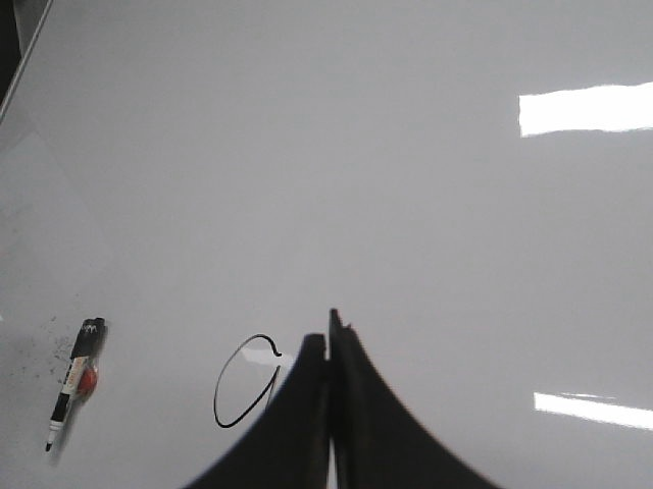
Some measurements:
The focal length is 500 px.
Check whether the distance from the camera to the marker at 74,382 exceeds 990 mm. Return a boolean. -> false
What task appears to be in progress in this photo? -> Possibly picking up a small object
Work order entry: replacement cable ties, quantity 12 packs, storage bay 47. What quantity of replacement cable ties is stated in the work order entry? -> The work order entry states a quantity of 12 packs.
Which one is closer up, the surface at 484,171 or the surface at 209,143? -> the surface at 484,171
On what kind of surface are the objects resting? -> A smooth, pale grey, glossy surface
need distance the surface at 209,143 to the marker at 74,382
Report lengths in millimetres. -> approx. 309 mm
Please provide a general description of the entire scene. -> The photo shows a largely empty, pale grey surface with bright reflections along the right side. A black and white pen-like object lies at the left beside a small reddish item, and a thin dark loop rests near the centre. Dark, pointed gripper fingers extend upward from the bottom edge.
